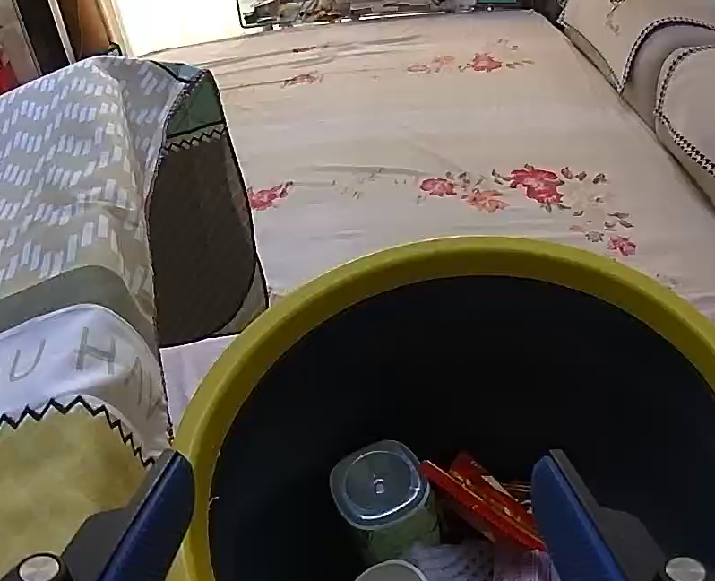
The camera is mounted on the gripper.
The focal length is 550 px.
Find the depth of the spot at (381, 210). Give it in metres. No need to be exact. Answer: It's 1.08 metres away.
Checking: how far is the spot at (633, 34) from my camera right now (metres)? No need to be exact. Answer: 1.20 metres from the camera.
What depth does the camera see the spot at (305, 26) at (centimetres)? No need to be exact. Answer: 214 centimetres.
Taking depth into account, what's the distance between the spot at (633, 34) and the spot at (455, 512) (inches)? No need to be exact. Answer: They're about 54 inches apart.
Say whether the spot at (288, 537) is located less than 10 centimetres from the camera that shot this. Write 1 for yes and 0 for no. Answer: 0
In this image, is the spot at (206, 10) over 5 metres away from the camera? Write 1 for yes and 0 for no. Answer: 0
